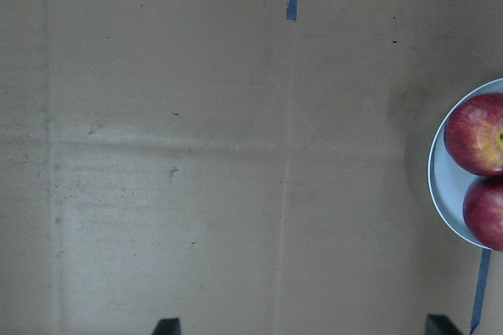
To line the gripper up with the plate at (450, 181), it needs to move 17.5 cm to the right.
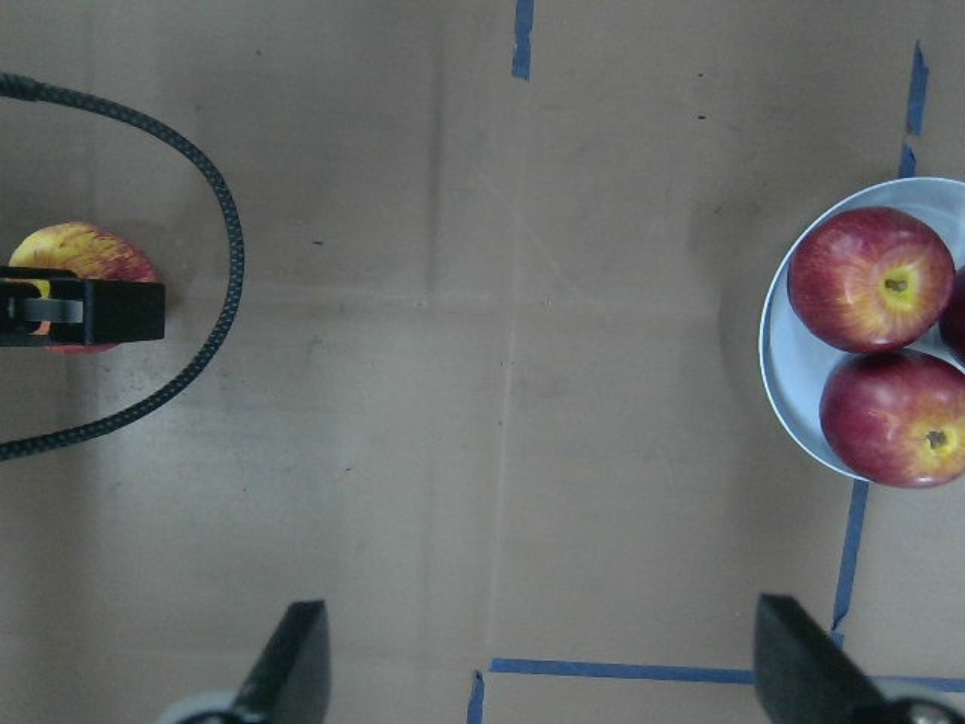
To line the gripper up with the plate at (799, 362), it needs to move 17.5 cm to the right.
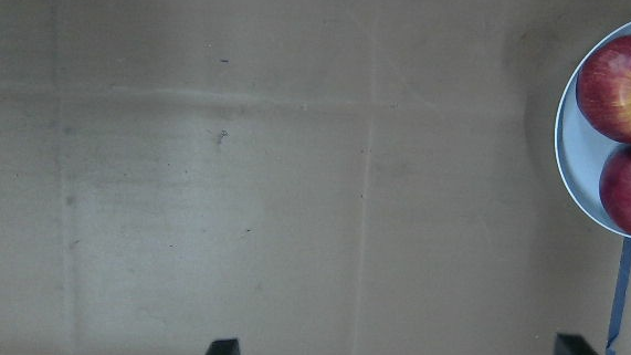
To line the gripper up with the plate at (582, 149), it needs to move 16.9 cm to the right.
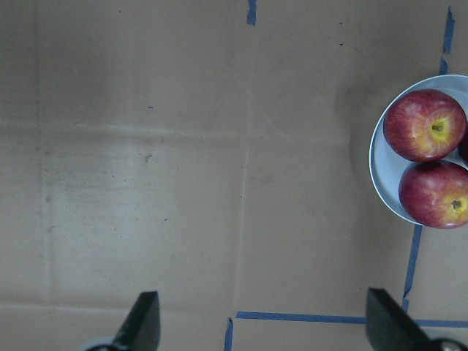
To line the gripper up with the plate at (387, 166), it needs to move 17.1 cm to the right.
